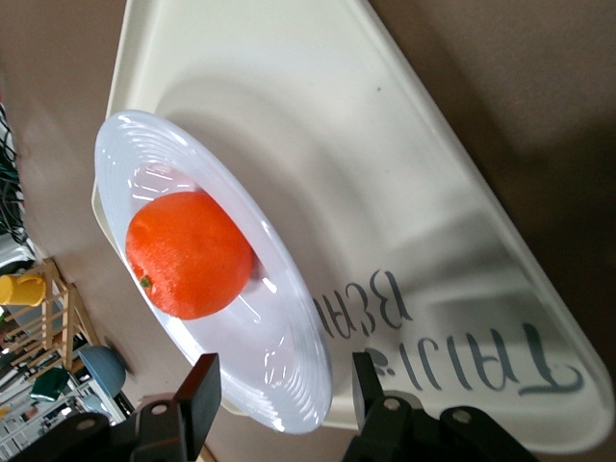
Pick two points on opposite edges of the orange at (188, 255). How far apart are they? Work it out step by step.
True size ≈ 7.1 cm
Edges: (152, 201), (223, 307)
Apparent size = √((223 - 152)² + (307 - 201)²) = 128 px
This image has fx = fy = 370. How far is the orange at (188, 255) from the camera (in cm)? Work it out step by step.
Distance = focal length · true size / apparent size = 370 · 7.1 / 128 = 20.5 cm
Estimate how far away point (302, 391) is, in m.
0.211
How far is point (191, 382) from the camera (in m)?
0.130
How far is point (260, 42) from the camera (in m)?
0.157
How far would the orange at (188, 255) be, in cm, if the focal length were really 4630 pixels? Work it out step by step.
Distance = focal length · true size / apparent size = 4630 · 7.1 / 128 = 256.8 cm
